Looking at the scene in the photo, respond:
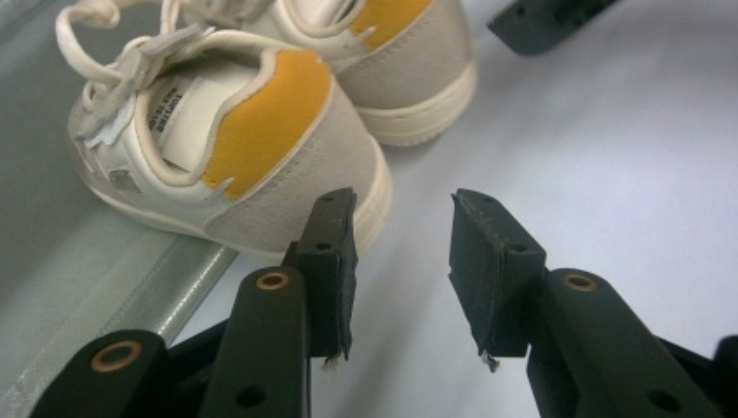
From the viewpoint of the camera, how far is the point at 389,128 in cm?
15.0

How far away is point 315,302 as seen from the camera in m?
0.07

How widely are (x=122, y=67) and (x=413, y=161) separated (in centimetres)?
11.6

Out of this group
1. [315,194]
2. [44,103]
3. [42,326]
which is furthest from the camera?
[44,103]

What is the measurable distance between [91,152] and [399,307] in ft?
0.40

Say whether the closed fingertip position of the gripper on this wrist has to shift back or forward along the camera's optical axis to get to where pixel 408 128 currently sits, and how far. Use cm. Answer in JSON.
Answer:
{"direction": "forward", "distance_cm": 3.6}

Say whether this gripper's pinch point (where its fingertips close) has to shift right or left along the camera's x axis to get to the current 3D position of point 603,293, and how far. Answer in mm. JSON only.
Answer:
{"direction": "right", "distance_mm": 30}

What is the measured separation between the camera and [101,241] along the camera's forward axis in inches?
6.87

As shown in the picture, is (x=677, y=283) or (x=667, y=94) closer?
(x=677, y=283)

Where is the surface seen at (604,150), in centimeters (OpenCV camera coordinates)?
(10.4, -2.6, 16.6)

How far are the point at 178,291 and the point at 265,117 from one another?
10.8 cm

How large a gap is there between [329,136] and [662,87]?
0.17m

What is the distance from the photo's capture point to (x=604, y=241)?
0.15 meters

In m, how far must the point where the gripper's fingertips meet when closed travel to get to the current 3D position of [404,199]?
0.06

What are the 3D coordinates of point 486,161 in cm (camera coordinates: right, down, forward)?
(5.3, -2.2, 17.1)

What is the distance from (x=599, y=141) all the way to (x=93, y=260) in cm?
23.5

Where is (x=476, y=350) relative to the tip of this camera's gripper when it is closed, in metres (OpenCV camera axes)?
(0.029, 0.044, 0.024)

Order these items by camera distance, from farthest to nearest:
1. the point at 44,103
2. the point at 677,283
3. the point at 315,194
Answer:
the point at 44,103 → the point at 677,283 → the point at 315,194

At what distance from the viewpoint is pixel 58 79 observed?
0.23 metres

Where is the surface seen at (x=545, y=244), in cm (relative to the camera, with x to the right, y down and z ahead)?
(7.1, 1.4, 15.1)

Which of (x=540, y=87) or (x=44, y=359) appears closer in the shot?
(x=44, y=359)

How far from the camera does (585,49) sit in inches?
7.54

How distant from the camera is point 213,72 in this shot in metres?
0.11

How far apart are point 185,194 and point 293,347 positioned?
0.06 m

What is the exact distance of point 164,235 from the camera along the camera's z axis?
6.72 inches

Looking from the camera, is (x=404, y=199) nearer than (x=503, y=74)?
Yes

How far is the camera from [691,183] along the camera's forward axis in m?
0.15
